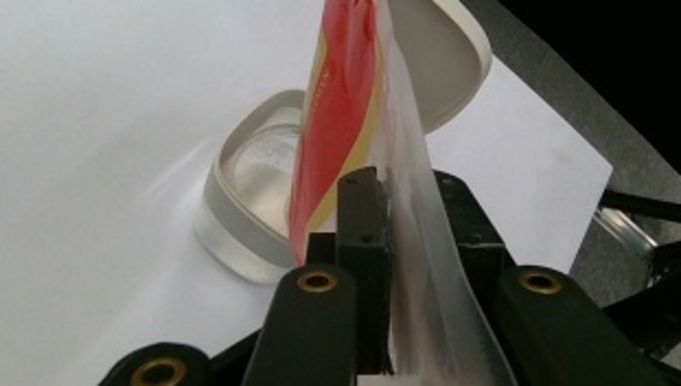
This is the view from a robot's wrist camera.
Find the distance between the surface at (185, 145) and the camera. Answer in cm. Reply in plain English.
The estimated depth of the surface at (185, 145) from the camera is 31.5 centimetres.
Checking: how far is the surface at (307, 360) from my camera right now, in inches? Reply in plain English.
The camera is separated from the surface at (307, 360) by 2.3 inches.
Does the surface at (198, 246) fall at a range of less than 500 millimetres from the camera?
yep
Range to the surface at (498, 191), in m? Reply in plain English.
The distance from the camera to the surface at (498, 191) is 0.397 metres.
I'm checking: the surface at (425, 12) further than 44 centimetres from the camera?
nope
